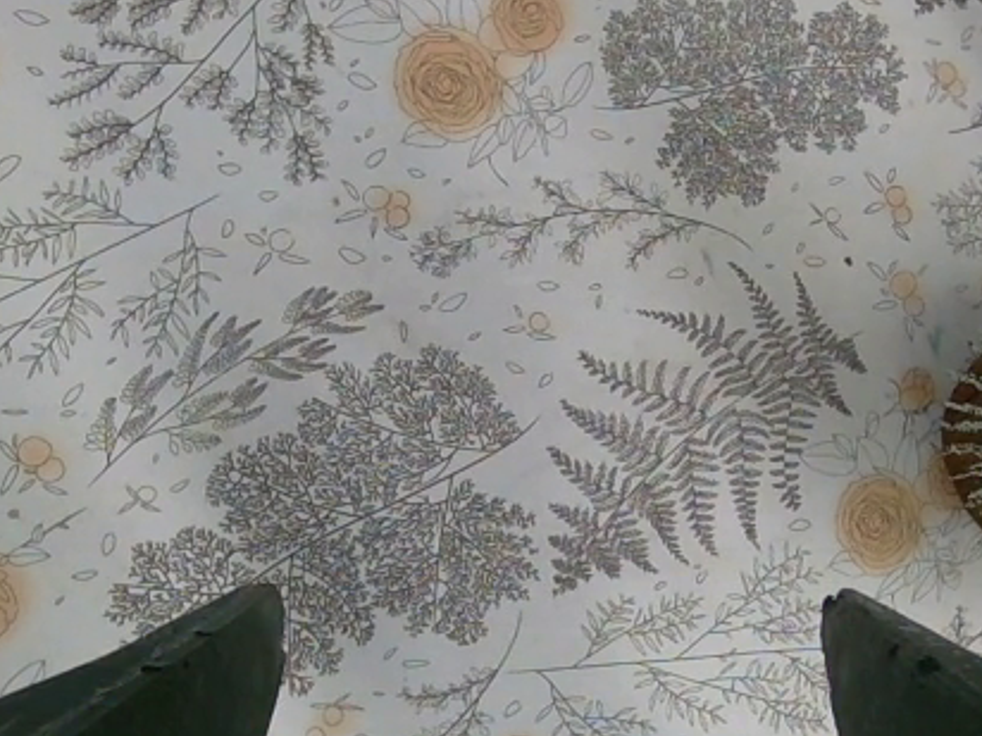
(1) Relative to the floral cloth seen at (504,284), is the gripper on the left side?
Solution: no
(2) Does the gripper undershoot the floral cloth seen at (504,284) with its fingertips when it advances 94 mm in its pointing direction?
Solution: yes
